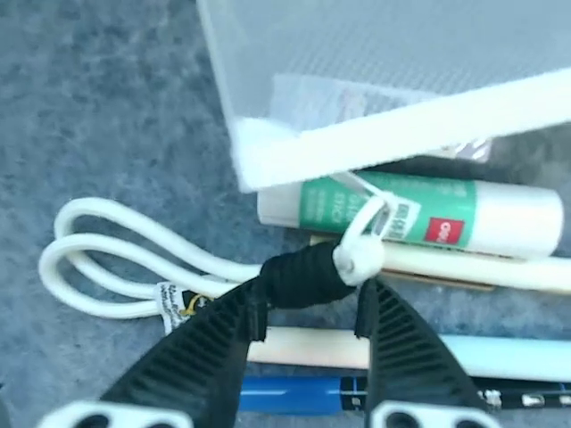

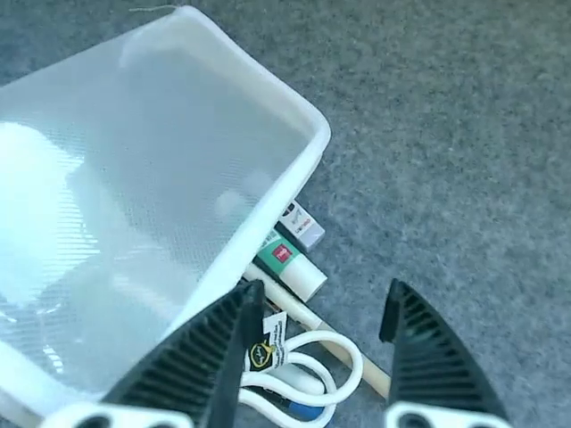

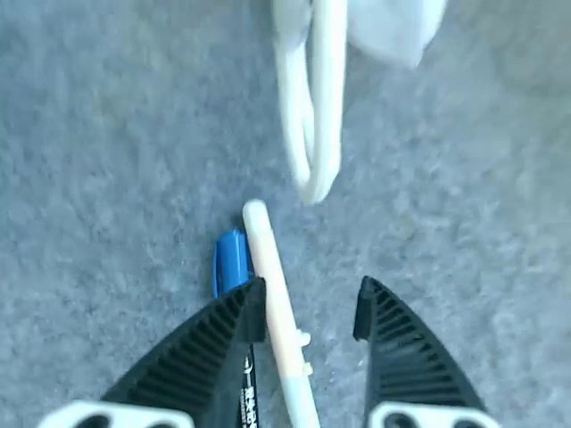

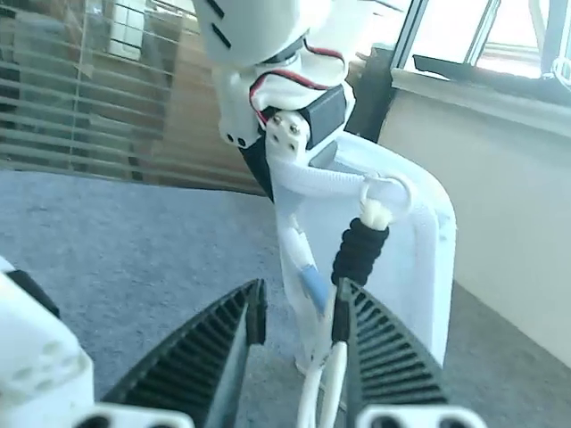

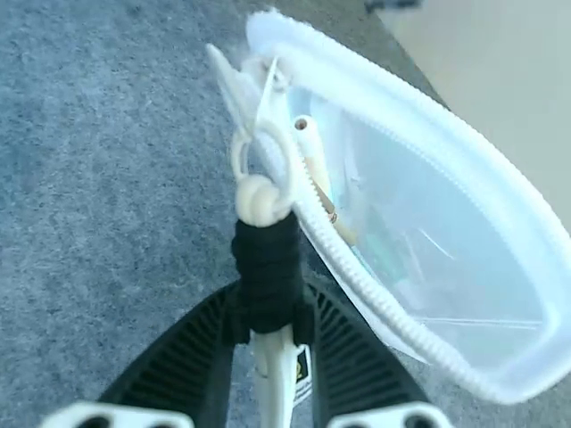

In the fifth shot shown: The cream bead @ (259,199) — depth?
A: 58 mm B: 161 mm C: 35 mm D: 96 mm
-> D: 96 mm
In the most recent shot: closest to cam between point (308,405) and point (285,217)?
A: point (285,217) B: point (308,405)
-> A: point (285,217)
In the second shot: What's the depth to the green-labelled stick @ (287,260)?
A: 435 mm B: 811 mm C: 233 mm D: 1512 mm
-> C: 233 mm
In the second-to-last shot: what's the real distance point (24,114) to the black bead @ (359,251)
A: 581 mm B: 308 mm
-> A: 581 mm
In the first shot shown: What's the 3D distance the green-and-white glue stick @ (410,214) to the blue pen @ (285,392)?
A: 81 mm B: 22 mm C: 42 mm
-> A: 81 mm
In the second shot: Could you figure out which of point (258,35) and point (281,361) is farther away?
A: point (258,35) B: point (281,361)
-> A: point (258,35)
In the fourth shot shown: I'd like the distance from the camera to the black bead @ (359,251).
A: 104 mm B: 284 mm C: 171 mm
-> C: 171 mm
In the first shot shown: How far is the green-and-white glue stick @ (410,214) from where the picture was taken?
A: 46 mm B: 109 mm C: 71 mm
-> B: 109 mm
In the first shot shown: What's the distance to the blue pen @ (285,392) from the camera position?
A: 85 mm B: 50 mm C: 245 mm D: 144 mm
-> D: 144 mm
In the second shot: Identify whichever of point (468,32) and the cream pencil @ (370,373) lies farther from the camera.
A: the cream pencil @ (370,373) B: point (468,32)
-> B: point (468,32)
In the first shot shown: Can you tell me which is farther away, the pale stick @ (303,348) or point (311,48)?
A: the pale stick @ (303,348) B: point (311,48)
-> A: the pale stick @ (303,348)
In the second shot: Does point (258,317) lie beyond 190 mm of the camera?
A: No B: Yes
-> A: No
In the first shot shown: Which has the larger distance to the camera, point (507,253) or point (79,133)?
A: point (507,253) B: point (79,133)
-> B: point (79,133)
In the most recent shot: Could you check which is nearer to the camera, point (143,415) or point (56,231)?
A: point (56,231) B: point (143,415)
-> B: point (143,415)
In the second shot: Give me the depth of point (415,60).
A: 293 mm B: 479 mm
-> A: 293 mm
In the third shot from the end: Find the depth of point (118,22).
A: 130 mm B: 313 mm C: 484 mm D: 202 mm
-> D: 202 mm
